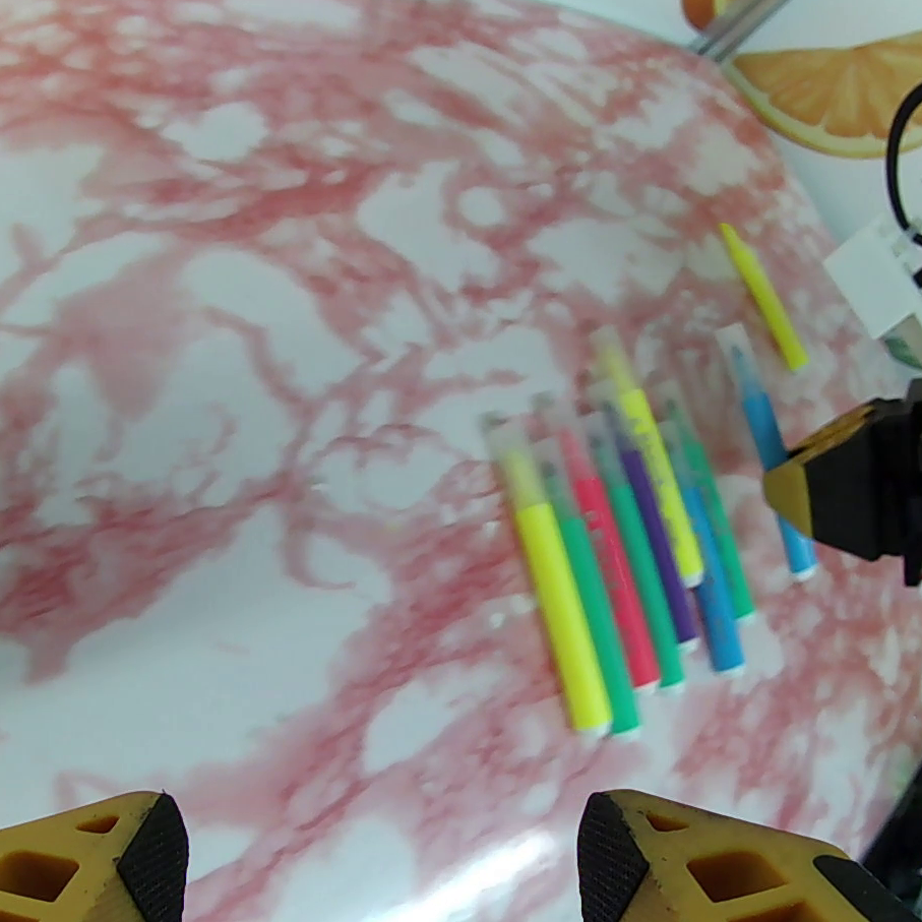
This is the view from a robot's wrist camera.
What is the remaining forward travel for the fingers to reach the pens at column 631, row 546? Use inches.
About 7.0 inches
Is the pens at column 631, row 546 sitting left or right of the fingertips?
Right
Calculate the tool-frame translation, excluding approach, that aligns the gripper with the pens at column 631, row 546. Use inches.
Right: 4.8 inches and down: 2.7 inches
